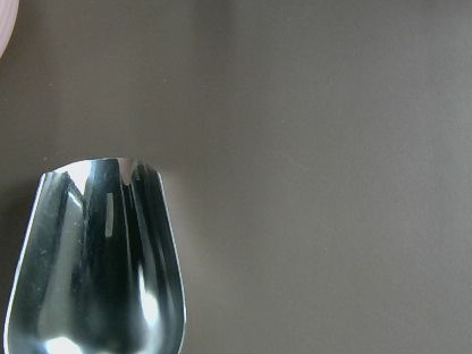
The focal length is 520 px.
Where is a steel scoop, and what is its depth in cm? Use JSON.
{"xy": [95, 296], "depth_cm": 29.4}
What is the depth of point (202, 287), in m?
0.322
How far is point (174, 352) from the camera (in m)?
0.290
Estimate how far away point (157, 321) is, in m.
0.294
